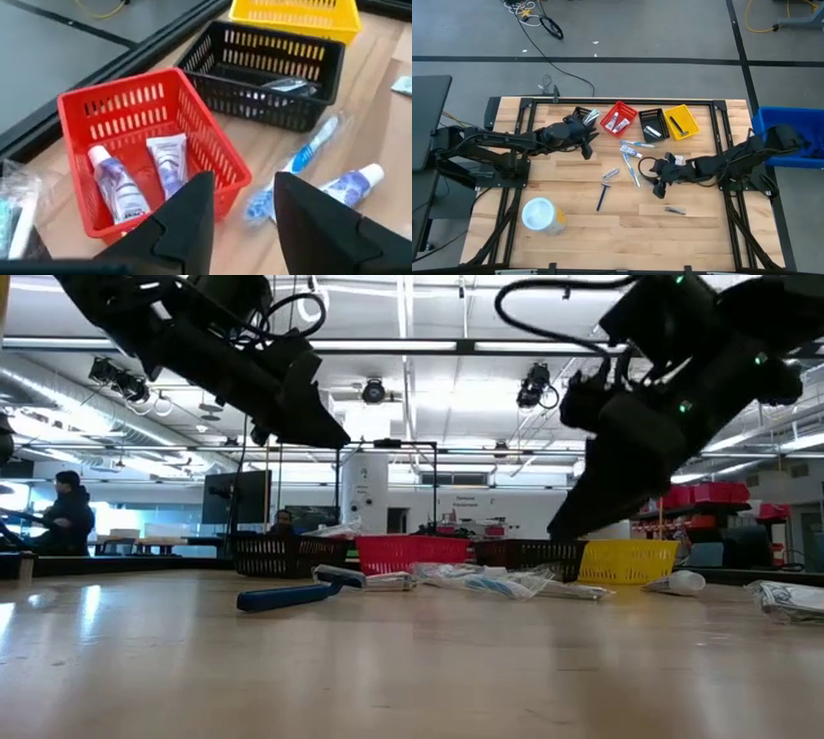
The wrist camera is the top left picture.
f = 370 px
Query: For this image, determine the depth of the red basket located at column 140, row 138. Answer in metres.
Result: 0.349m.
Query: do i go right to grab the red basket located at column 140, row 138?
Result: No.
